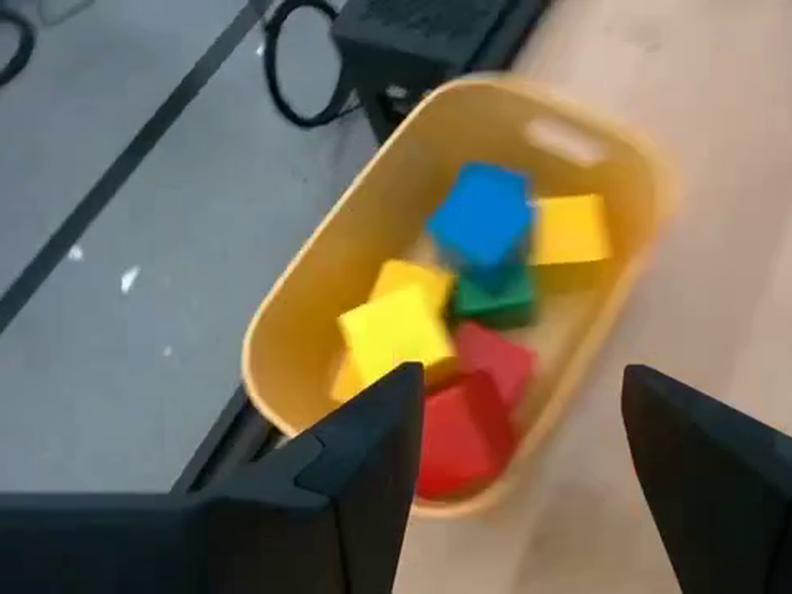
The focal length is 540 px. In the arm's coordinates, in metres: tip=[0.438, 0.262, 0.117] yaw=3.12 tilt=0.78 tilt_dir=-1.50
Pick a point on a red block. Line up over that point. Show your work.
Red block: pixel (469, 436)
Spot straight below the gripper: (528, 452)
Offset right in the image: about -0.017 m
Offset up in the image: about 0.002 m
Image right, in the arm's axes = (cos(yaw), sin(yaw)) = (cos(3.12), sin(3.12)) = (-1.000, 0.022)
Image up, in the arm's axes = (-sin(yaw), cos(yaw)) = (-0.022, -1.000)
Move = offset right * image right + offset up * image up = -0.017 * (-1.000, 0.022) + 0.002 * (-0.022, -1.000) = (0.017, -0.002) m
New position = tip + move = (0.438, 0.262) + (0.017, -0.002) = (0.455, 0.260) m
Distance to move = sqrt(0.017^2 + (-0.002)^2) = 0.017 m
Lined up before moving (within 0.02 m)? 0.017 < 0.02, so yes
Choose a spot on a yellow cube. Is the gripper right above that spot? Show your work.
Yellow cube: pixel (568, 240)
Spot straight below the gripper: (528, 452)
Offset right in the image: about 0.019 m
Offset up in the image: about 0.079 m
Image right, in the arm's axes = (cos(yaw), sin(yaw)) = (cos(3.12), sin(3.12)) = (-1.000, 0.022)
Image up, in the arm's axes = (-sin(yaw), cos(yaw)) = (-0.022, -1.000)
Move = offset right * image right + offset up * image up = 0.019 * (-1.000, 0.022) + 0.079 * (-0.022, -1.000) = (-0.021, -0.079) m
New position = tip + move = (0.438, 0.262) + (-0.021, -0.079) = (0.417, 0.183) m
Distance to move = sqrt((-0.021)^2 + (-0.079)^2) = 0.082 m
Lined up (within 0.02 m)? 0.082 >= 0.02, so no
